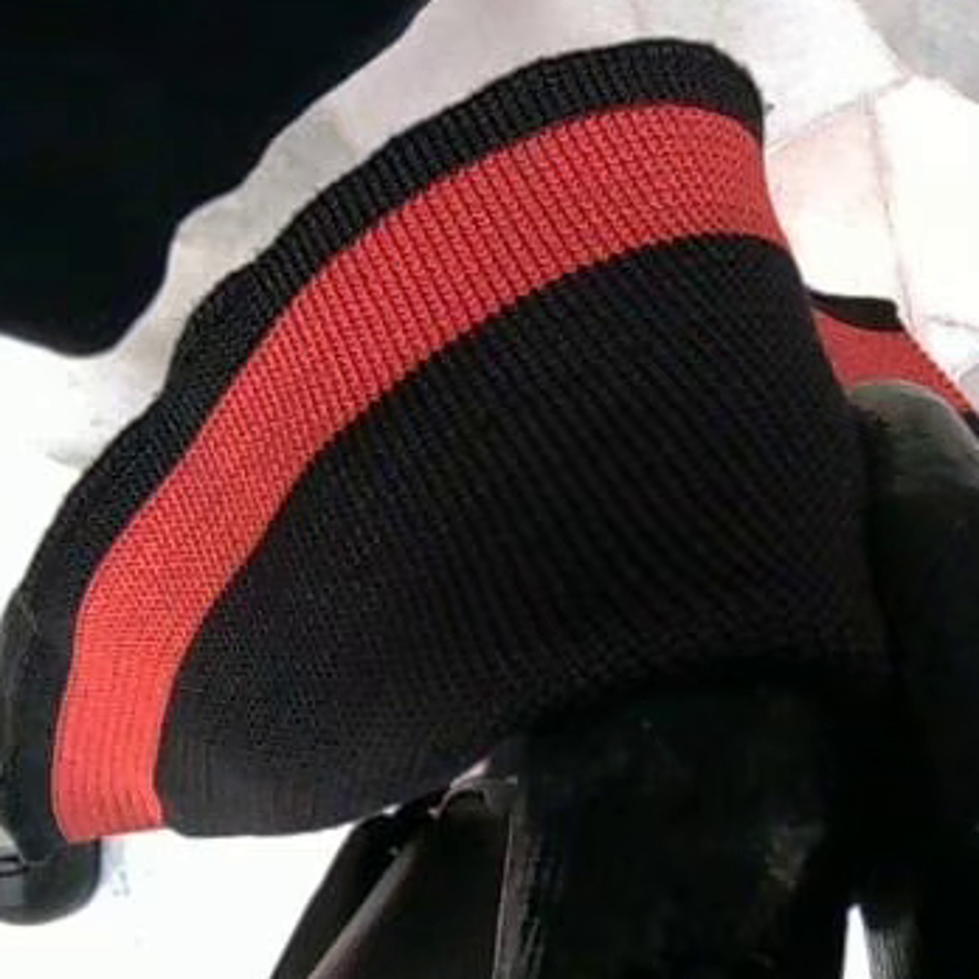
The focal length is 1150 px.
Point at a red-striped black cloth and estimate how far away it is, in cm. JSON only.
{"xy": [490, 459], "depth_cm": 6.3}
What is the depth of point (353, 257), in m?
0.07
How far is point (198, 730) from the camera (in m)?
0.09
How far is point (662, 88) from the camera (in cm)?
6.6
